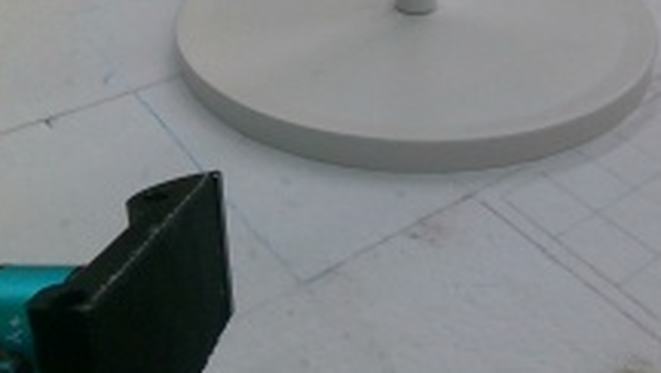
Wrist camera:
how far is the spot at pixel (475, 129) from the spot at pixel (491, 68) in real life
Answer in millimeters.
46 millimetres
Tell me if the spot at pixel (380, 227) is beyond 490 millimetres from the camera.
no
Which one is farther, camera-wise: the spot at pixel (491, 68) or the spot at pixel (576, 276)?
the spot at pixel (491, 68)
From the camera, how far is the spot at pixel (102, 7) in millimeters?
342 millimetres
